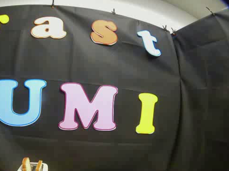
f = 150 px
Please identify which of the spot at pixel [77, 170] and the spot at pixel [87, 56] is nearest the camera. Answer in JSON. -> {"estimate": "spot at pixel [77, 170]"}
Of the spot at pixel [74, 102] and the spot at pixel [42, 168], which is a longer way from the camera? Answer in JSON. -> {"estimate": "spot at pixel [74, 102]"}
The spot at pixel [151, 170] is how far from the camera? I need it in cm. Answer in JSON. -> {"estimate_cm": 95.5}
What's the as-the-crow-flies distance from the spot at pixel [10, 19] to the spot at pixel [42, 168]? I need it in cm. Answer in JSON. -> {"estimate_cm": 111.4}
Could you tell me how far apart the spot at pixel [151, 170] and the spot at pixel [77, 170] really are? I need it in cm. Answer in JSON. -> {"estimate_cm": 56.5}
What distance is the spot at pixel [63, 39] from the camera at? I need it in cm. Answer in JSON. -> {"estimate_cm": 93.6}
